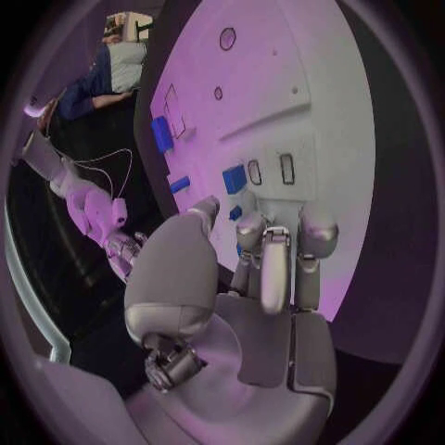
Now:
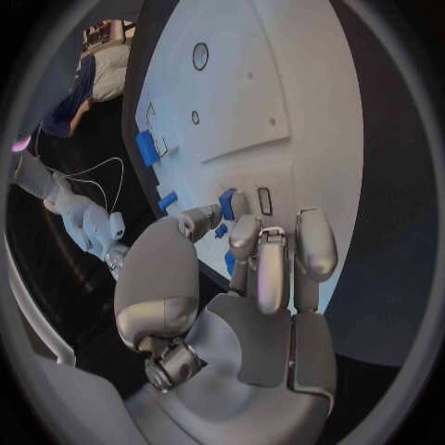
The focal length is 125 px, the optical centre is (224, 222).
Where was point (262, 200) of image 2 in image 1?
[284, 168]
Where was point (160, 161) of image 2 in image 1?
[174, 146]
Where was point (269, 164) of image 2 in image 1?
[291, 131]
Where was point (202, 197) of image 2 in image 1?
[217, 178]
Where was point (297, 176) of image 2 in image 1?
[317, 143]
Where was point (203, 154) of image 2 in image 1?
[223, 128]
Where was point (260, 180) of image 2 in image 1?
[282, 147]
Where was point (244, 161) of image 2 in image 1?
[265, 132]
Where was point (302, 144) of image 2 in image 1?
[321, 112]
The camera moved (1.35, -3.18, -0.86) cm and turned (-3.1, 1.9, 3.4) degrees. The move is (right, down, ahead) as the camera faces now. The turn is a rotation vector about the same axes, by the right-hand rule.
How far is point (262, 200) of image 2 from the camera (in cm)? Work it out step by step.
Same point in image 1: (284, 168)
Lens distortion: too large to triangulate
Depth ~ 11.1 cm
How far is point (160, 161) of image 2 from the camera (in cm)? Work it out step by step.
Same point in image 1: (174, 146)
Lens distortion: too large to triangulate
Depth ~ 23.8 cm
